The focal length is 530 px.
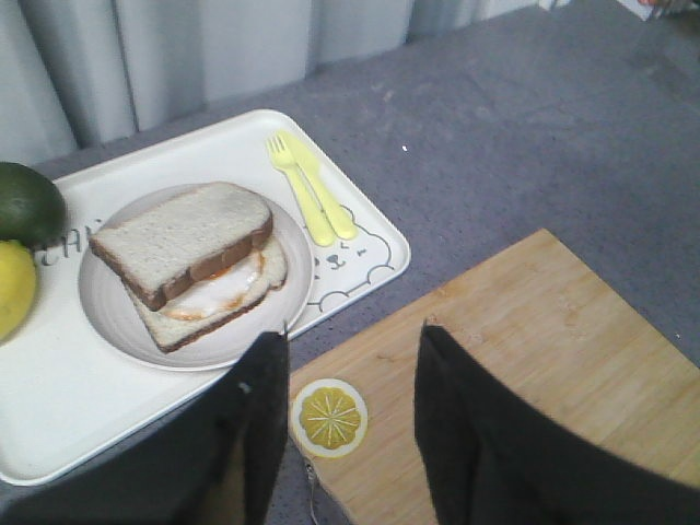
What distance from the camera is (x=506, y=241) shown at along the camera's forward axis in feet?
1.841

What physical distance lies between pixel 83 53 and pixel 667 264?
2.013 ft

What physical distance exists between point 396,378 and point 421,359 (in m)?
0.343

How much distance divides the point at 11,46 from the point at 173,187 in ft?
0.565

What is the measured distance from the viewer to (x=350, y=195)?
0.565 meters

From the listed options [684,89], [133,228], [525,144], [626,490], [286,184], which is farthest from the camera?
[684,89]

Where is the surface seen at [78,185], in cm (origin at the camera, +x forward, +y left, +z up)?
(53.1, 26.8, 5.2)

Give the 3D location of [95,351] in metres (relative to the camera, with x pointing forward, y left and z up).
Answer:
(0.429, 0.203, -0.090)

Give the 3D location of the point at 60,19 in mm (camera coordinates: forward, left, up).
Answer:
(470, 252, 190)

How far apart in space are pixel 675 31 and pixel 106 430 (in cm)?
96.8

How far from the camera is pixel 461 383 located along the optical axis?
0.291 feet

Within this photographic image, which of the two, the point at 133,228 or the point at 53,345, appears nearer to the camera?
the point at 53,345

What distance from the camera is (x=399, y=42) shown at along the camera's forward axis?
2.530ft

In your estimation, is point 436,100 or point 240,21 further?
point 436,100

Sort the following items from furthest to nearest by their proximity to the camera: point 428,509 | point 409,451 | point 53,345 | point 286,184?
point 286,184
point 53,345
point 409,451
point 428,509

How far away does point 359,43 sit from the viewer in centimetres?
73.3

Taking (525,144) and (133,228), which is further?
(525,144)

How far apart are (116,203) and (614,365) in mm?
483

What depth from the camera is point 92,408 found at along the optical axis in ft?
1.312

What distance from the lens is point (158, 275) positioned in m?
0.415

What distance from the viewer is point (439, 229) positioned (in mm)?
561

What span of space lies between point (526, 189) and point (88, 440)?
0.489m

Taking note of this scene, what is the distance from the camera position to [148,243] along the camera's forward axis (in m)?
0.445
